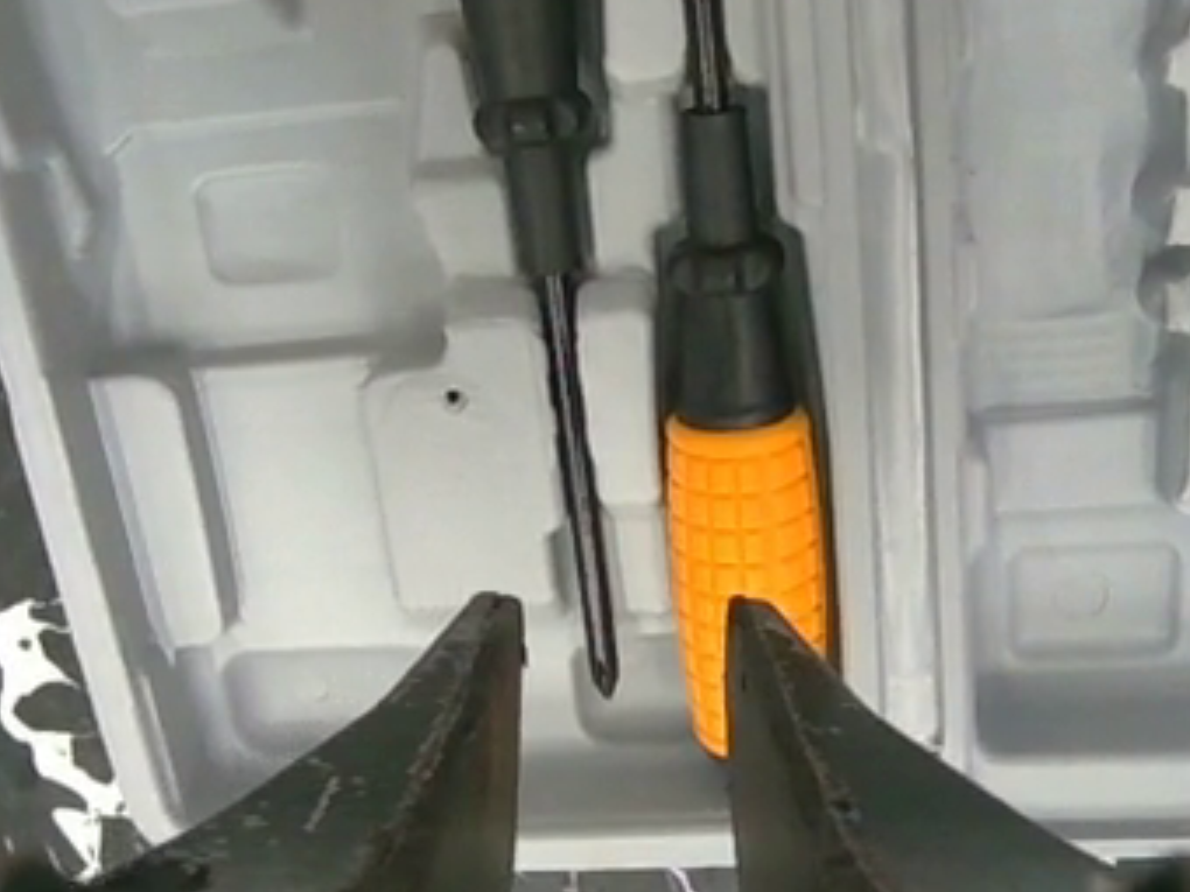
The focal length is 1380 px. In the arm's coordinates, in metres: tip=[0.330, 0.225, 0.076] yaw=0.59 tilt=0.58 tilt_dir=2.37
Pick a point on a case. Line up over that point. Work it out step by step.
Case: at (246, 344)
Going straight down, the gripper lands at: (676, 509)
Gap right in the picture: about -0.065 m
Gap up in the picture: about 0.020 m
Picture right, in the arm's axes = (cos(yaw), sin(yaw)) = (cos(0.59), sin(0.59)) = (0.831, 0.556)
Picture up, in the arm's axes = (-sin(yaw), cos(yaw)) = (-0.556, 0.831)
Move = gap right * picture right + gap up * picture up = -0.065 * (0.831, 0.556) + 0.020 * (-0.556, 0.831) = (-0.065, -0.020) m
New position = tip + move = (0.330, 0.225) + (-0.065, -0.020) = (0.265, 0.205) m
Length of the move = sqrt((-0.065)^2 + (-0.020)^2) = 0.068 m
Lined up to begin with (within 0.02 m)? 0.068 >= 0.02, so no
